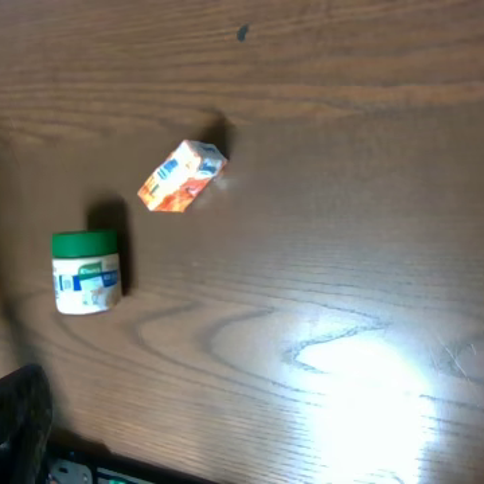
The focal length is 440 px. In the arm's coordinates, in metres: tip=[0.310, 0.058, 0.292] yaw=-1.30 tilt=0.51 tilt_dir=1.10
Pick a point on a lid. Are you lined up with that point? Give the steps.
Lid: pixel (74, 244)
Spot straight below the gripper: (400, 251)
Offset right in the image ≈ -0.312 m
Offset up in the image ≈ -0.003 m
Image right, in the arm's axes = (cos(yaw), sin(yaw)) = (cos(-1.30), sin(-1.30)) = (0.267, -0.964)
Image up, in the arm's axes = (-sin(yaw), cos(yaw)) = (0.964, 0.267)
Move = offset right × image right + offset up × image up = -0.312 × (0.267, -0.964) + (-0.003) × (0.964, 0.267) = (-0.086, 0.300) m
Target = tip + move = (0.310, 0.058) + (-0.086, 0.300) = (0.224, 0.358) m
Length of the move = √((-0.086)² + 0.300²) = 0.312 m
Lined up (within 0.02 m)? 0.312 ≥ 0.02, so no
